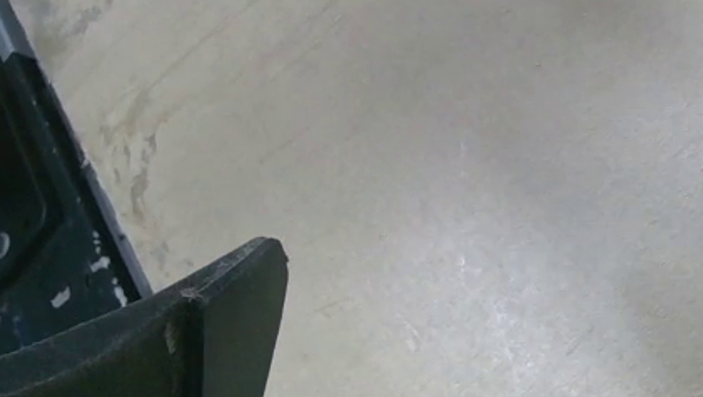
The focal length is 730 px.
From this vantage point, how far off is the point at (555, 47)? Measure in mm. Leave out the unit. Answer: 236
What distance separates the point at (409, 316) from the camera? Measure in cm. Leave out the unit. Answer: 25.3
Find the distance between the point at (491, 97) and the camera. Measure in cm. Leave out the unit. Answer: 24.9
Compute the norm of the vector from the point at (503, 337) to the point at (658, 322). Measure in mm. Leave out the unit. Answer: 51
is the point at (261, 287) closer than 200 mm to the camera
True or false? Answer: true
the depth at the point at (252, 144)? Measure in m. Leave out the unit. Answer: 0.322
